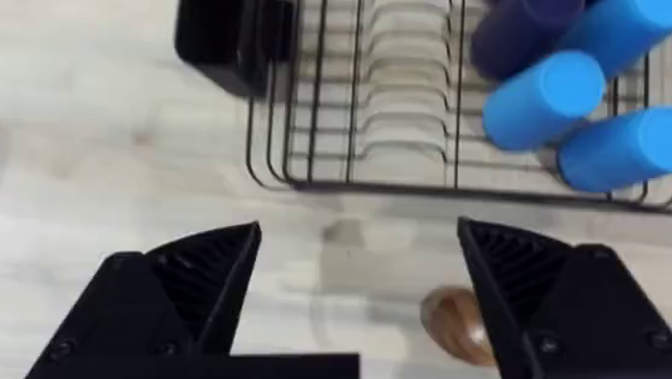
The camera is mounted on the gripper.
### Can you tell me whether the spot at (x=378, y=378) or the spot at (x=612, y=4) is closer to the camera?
The spot at (x=612, y=4) is the nearer one.

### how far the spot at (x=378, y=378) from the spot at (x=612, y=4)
Approximately 405 mm.

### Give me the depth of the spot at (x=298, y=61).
Depth: 469 mm.

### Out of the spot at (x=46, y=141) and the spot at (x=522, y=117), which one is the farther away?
The spot at (x=46, y=141) is more distant.

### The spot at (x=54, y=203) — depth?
It's 469 mm away.

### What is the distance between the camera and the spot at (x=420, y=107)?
Around 462 mm.

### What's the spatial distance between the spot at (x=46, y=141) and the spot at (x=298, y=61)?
That's roughly 279 mm.

